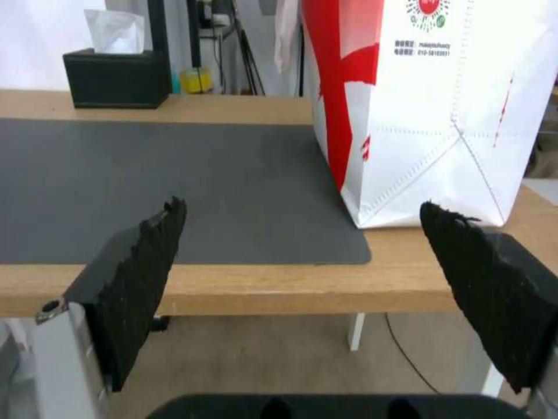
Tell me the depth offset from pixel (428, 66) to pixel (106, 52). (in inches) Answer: 16.9
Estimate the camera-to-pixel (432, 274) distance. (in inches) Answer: 11.3
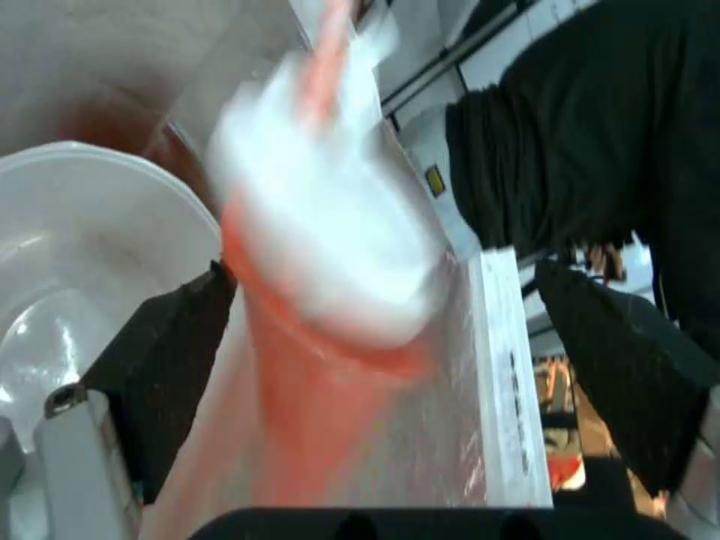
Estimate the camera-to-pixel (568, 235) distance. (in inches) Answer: 34.4
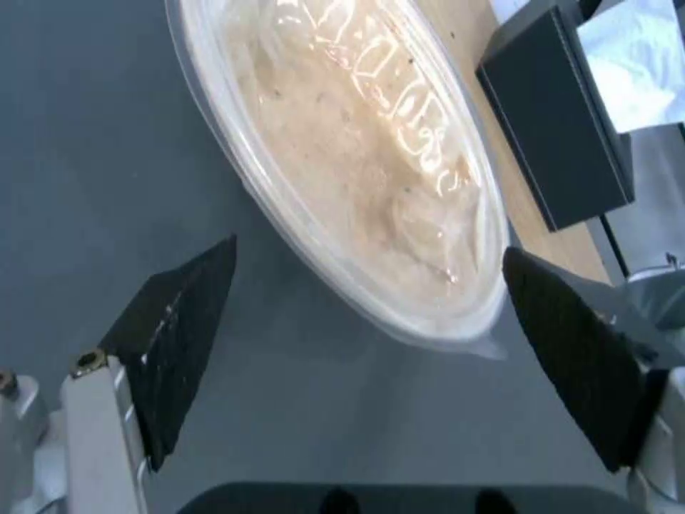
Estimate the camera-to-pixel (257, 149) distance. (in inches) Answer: 5.0
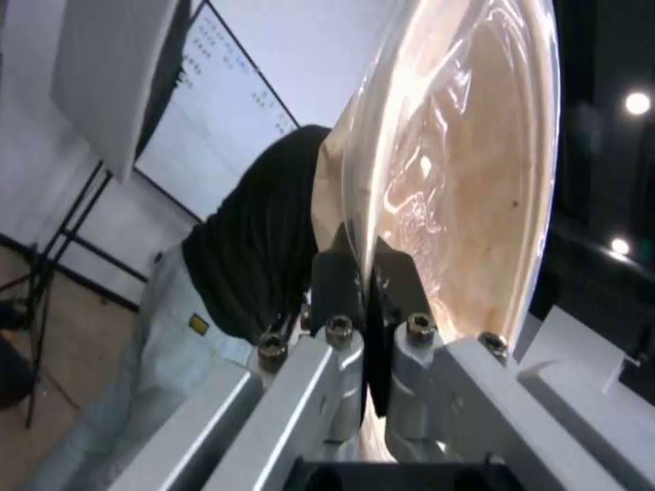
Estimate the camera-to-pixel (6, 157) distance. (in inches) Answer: 74.5
